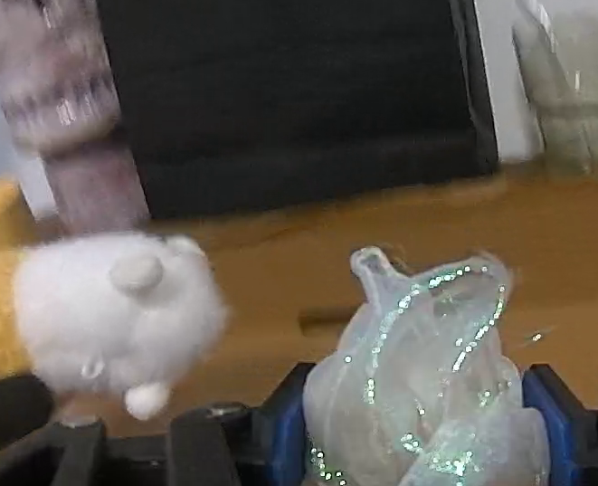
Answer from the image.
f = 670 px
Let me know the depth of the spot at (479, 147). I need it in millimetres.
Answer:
406mm
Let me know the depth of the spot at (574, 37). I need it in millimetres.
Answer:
434mm
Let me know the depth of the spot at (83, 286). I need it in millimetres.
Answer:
195mm
